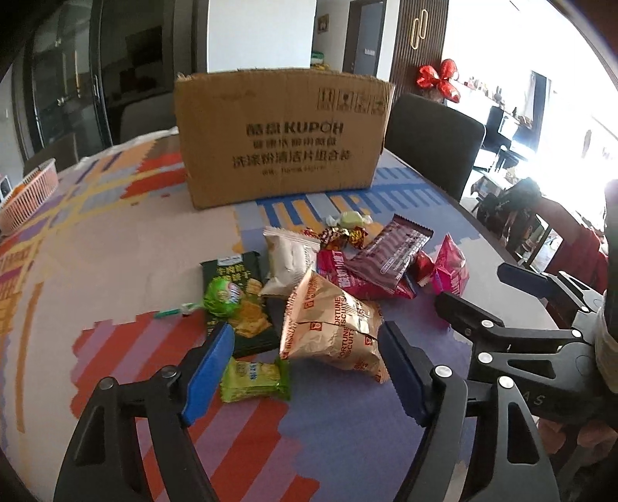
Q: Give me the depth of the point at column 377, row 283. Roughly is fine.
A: 171 mm
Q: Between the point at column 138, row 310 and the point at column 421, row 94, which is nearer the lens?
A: the point at column 138, row 310
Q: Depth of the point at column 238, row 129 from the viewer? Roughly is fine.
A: 198 mm
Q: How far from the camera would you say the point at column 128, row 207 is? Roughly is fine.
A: 259 mm
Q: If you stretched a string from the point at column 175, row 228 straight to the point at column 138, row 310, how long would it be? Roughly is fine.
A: 105 mm
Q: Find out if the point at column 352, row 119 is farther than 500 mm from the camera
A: no
